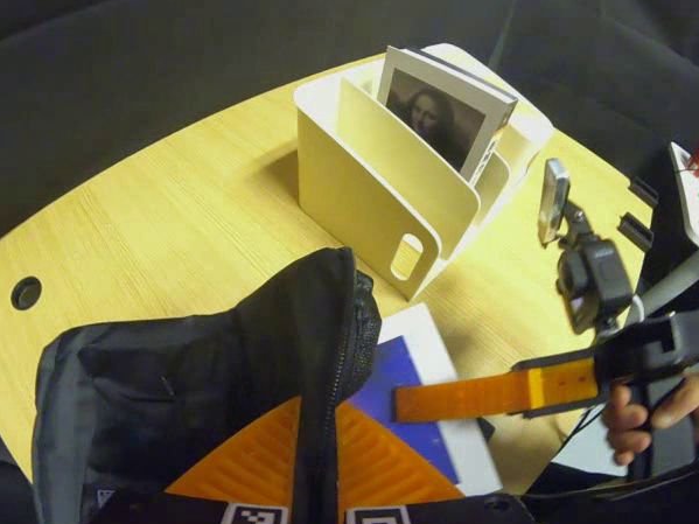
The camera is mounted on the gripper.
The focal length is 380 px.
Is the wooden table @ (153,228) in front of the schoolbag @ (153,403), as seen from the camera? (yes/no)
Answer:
No.
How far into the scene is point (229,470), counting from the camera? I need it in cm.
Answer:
8.5 cm.
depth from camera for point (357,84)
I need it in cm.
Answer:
42.4 cm.
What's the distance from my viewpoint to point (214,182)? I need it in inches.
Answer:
20.5 in.
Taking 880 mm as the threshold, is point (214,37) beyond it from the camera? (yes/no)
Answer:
No.
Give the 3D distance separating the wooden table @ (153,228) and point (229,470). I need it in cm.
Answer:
46.3 cm.
